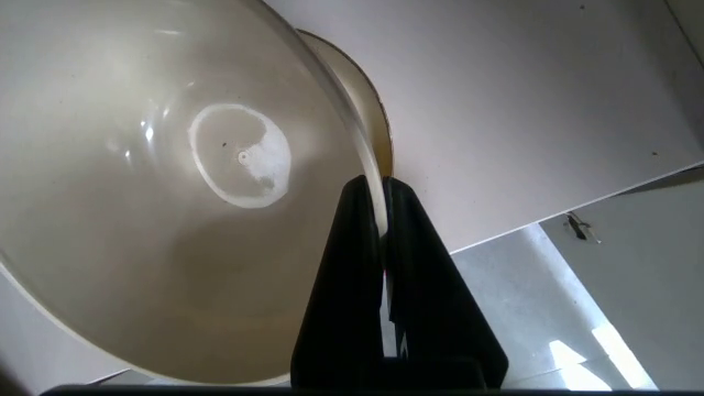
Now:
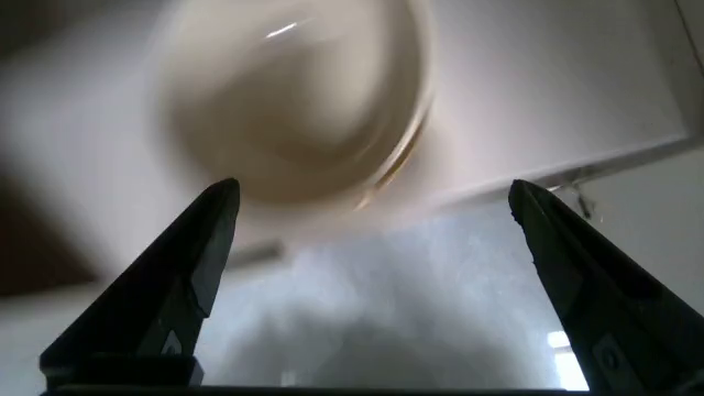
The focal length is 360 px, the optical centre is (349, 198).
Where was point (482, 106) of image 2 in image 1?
[459, 145]
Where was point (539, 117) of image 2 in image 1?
[528, 153]
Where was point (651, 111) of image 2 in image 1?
[658, 136]
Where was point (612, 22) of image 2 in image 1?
[596, 36]
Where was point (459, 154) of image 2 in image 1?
[439, 205]
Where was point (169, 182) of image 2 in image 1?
hidden
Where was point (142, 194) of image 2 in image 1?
hidden
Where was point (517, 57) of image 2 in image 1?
[492, 85]
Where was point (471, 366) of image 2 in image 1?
out of view
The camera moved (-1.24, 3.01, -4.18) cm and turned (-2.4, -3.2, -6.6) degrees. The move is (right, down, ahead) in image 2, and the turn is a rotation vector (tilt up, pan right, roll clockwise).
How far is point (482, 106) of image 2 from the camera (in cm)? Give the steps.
Same point in image 1: (459, 145)
Lens distortion: small
With the camera's turn undone = (459, 145) rotated by (2.4, 3.2, 6.6) degrees = (489, 143)
Shift in y = 143 - 106 = 37 px
Pixels from centre = 143 - 198 = -55 px
Depth = (focal length × move down - pixels from centre × move ahead) / shift = (360 × 3.01 - (-55) × (-4.18)) / 37 = (1083.6 - 229.9) / 37 = 853.7 / 37 = 23.1 cm
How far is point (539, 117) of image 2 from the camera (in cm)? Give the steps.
Same point in image 1: (528, 153)
Lens distortion: small
With the camera's turn undone = (528, 153) rotated by (2.4, 3.2, 6.6) degrees = (560, 159)
Shift in y = 159 - 117 = 42 px
Pixels from centre = 159 - 198 = -39 px
Depth = (focal length × move down - pixels from centre × move ahead) / shift = (360 × 3.01 - (-39) × (-4.18)) / 42 = (1083.6 - 163.02) / 42 = 920.58 / 42 = 21.9 cm
